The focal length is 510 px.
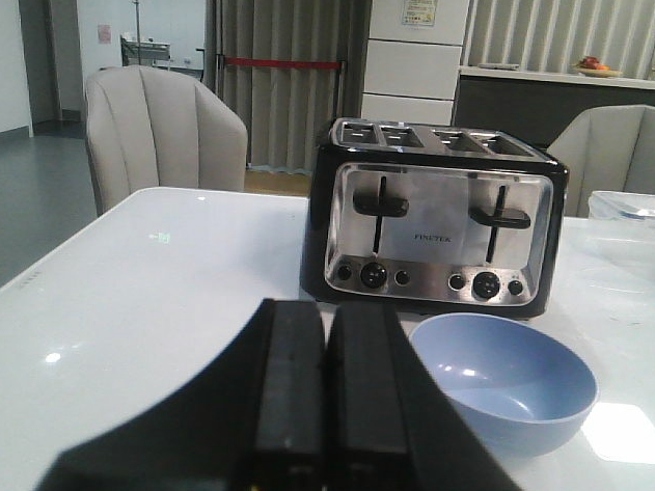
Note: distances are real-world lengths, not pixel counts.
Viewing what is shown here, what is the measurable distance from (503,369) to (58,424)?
341 mm

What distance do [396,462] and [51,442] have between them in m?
0.354

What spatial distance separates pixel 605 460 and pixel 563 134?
1470 mm

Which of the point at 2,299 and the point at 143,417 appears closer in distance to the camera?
the point at 143,417

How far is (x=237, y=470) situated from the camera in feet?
0.211

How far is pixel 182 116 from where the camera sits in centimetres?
154.7

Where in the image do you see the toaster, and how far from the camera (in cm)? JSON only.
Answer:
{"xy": [436, 226], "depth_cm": 50.4}

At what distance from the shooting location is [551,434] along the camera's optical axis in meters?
0.326

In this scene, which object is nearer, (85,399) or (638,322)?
(85,399)

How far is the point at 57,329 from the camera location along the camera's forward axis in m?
0.475

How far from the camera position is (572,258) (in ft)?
2.390

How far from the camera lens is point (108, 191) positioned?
1.374 meters

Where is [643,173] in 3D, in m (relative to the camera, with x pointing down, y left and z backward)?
(-0.227, -0.996, -1.609)

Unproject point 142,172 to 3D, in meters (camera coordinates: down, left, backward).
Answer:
(-0.213, 0.541, -1.491)

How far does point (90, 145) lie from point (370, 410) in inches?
56.26

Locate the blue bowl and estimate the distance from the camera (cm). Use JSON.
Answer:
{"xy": [506, 380], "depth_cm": 42.7}

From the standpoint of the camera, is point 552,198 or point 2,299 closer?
point 552,198

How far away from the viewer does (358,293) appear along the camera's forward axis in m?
0.521

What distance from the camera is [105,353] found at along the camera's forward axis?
44.7 centimetres
